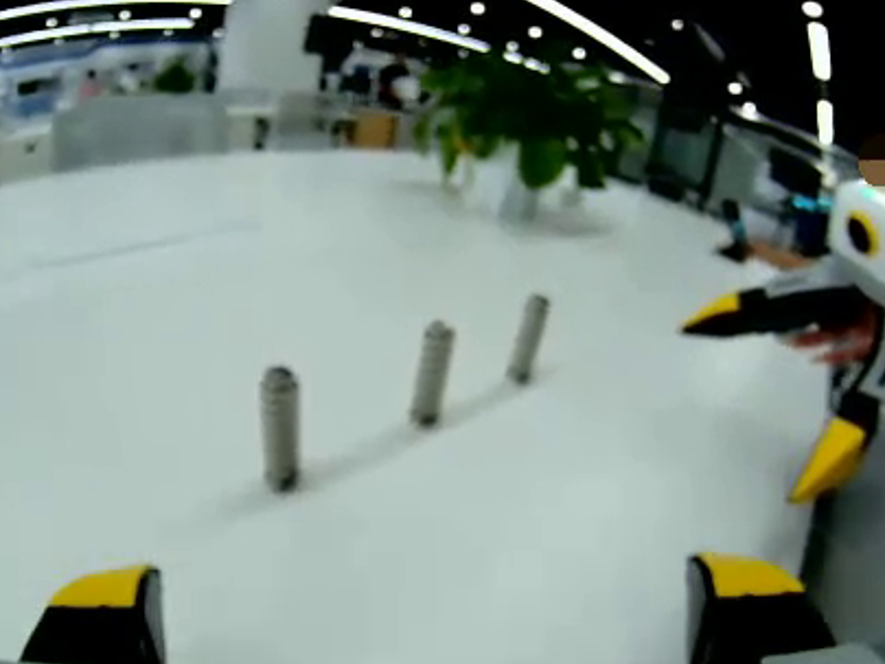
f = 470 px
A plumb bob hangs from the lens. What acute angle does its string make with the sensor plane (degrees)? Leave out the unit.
28
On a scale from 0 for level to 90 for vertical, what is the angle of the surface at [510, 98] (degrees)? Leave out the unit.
80
